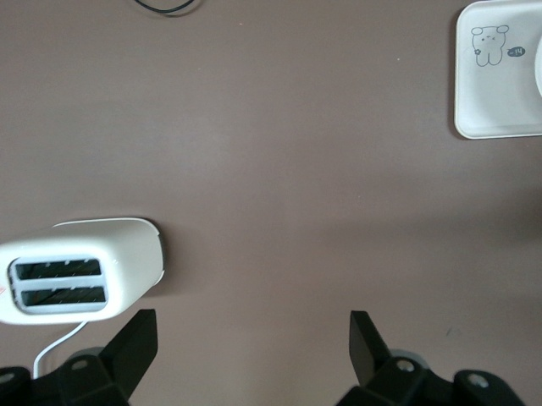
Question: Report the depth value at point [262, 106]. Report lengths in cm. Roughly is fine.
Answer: 58 cm

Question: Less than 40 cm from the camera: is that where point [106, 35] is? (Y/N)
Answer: N

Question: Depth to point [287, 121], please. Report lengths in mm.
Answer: 583 mm

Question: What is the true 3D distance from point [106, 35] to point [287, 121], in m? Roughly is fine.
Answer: 0.35 m

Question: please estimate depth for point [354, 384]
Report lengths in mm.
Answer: 650 mm

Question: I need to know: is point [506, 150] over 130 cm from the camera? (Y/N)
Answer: N

